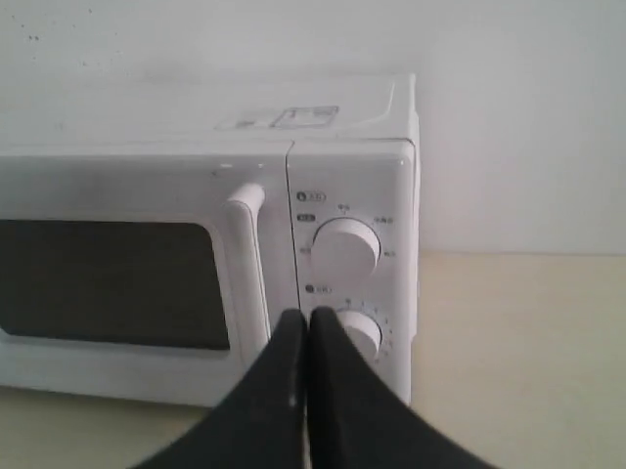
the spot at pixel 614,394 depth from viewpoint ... 42.8 cm.
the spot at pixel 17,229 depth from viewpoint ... 38.4 cm.
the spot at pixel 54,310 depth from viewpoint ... 42.3 cm.
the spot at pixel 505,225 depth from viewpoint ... 64.8 cm.
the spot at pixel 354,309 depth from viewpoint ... 34.6 cm.
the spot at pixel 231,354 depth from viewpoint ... 38.9 cm.
